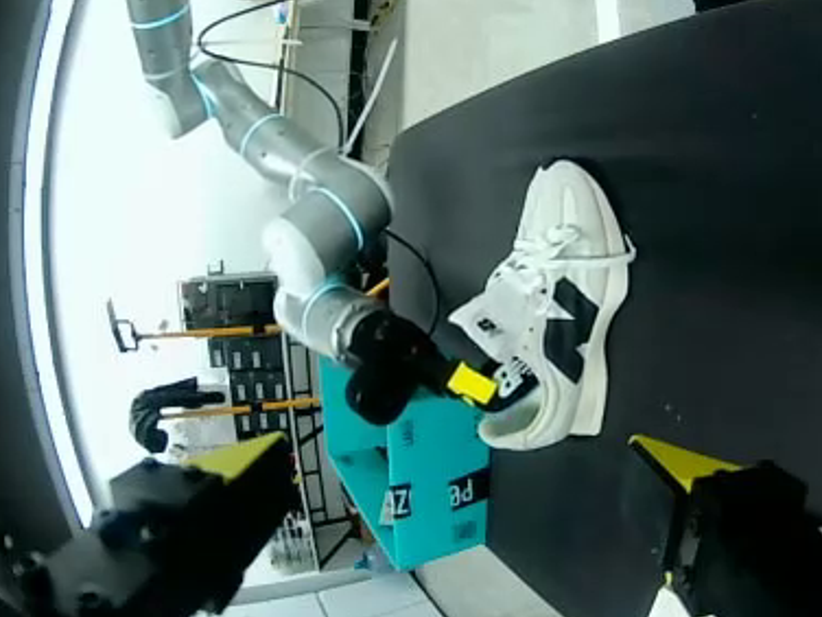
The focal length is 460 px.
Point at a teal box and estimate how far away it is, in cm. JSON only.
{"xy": [414, 473], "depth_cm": 58.7}
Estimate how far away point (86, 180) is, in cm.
238.5
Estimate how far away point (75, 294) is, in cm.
241.9
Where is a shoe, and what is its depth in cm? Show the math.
Location: (545, 305)
Endpoints: (511, 447), (565, 162)
Size in pixels = √((565 - 511)² + (447 - 162)²) = 290 px
True size ≈ 28.3 cm
Depth = focal length · true size / size in pixels = 460 · 28.3 / 290 = 44.9 cm
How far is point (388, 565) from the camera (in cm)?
294.2
